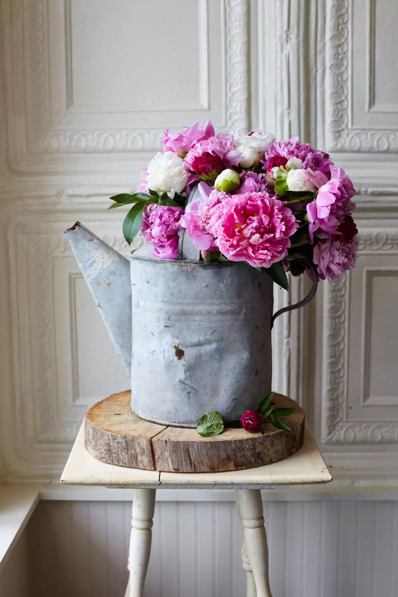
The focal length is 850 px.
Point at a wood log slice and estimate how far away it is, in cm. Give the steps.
Location: (184, 442)
Edges: (86, 437), (301, 444)
Size in pixels = sqrt((301 - 86)^2 + (444 - 437)^2) = 215 px
Real size ≈ 32.7 cm
Distance = focal length * real size / size in pixels = 850 * 32.7 / 215 = 129.3 cm
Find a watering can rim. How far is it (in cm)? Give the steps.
Location: (176, 261)
Edges: (128, 255), (238, 262)
Size in pixels = sqrt((238 - 128)^2 + (262 - 255)^2) = 110 px
Real size ≈ 17.0 cm
Distance = focal length * real size / size in pixels = 850 * 17.0 / 110 = 131.4 cm
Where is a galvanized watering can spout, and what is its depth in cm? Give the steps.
Location: (106, 285)
Edges: (78, 222), (130, 369)
Size in pixels = sqrt((130 - 78)^2 + (369 - 222)^2) = 156 px
Real size ≈ 25.8 cm
Distance = focal length * real size / size in pixels = 850 * 25.8 / 156 = 140.6 cm
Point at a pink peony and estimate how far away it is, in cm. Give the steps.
Location: (256, 229)
Edges: (217, 233), (298, 224)
Size in pixels = sqrt((298 - 217)^2 + (233 - 224)^2) = 81 px
Real size ≈ 11.4 cm
Distance = focal length * real size / size in pixels = 850 * 11.4 / 81 = 119.6 cm
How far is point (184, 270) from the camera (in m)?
1.295
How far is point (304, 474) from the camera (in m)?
1.271
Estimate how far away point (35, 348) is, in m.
1.800
